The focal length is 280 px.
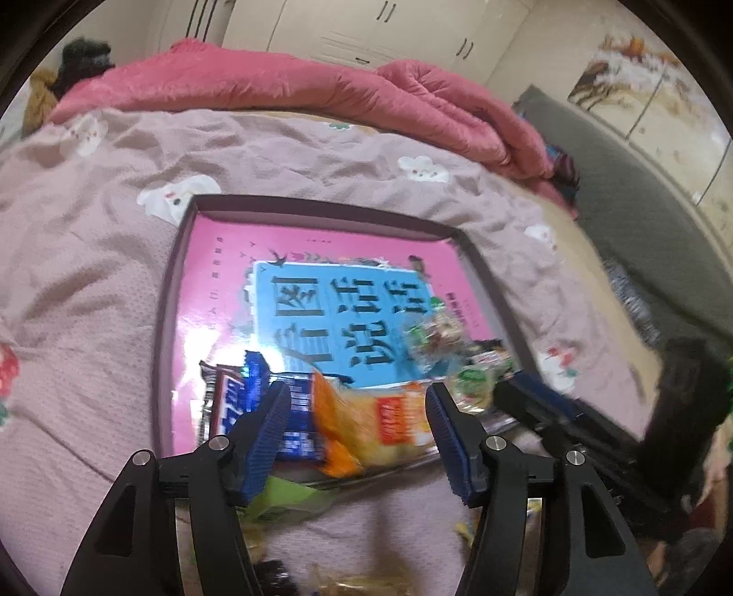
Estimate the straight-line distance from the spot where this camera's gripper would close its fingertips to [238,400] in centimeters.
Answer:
6.9

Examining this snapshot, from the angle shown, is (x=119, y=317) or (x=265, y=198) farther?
(x=265, y=198)

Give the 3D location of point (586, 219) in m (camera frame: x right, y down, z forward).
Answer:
(1.201, -0.504, 1.088)

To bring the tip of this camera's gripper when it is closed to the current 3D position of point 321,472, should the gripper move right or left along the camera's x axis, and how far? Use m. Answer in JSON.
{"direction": "left", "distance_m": 0.020}

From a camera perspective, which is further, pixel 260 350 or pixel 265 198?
pixel 265 198

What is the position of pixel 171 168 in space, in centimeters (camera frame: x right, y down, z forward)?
(-21.0, -16.1, 23.2)

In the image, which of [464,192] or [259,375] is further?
[464,192]

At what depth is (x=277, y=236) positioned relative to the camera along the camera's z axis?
24.5 cm

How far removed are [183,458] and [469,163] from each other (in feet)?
1.972

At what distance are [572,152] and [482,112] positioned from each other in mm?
964

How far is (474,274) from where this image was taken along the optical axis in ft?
1.022

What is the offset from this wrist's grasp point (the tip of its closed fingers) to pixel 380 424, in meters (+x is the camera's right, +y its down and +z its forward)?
(0.010, 0.020, 0.003)

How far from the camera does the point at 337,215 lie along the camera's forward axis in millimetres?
270

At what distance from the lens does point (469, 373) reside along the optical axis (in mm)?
191

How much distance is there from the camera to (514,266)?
13.86 inches

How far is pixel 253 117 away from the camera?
0.324 metres

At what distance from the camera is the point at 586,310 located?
41.0 centimetres

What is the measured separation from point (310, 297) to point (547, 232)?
48.6cm

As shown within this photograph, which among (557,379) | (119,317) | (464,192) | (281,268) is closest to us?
(119,317)

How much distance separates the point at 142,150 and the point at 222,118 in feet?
0.422

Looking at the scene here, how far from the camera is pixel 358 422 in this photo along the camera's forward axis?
0.416ft

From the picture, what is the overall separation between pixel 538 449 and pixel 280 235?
0.323 m

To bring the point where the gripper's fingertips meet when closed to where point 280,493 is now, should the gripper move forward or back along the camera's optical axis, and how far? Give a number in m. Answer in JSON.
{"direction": "back", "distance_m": 0.032}

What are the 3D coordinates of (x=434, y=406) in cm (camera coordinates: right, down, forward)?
(2.8, 3.5, 10.2)

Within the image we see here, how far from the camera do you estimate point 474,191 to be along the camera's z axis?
469 mm

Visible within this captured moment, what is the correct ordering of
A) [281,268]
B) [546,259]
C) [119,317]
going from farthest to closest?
[546,259]
[281,268]
[119,317]

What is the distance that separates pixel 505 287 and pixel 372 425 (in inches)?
10.81
